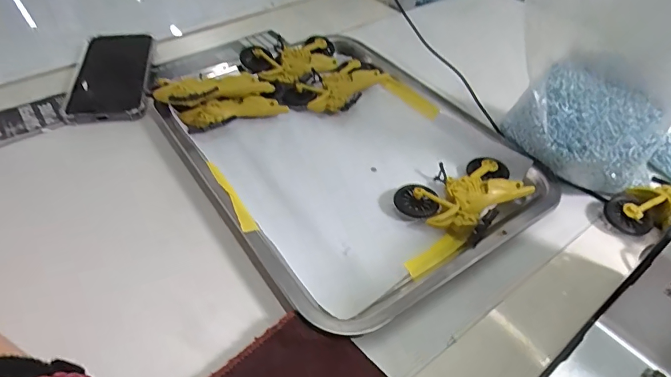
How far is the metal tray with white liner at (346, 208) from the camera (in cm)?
43.2
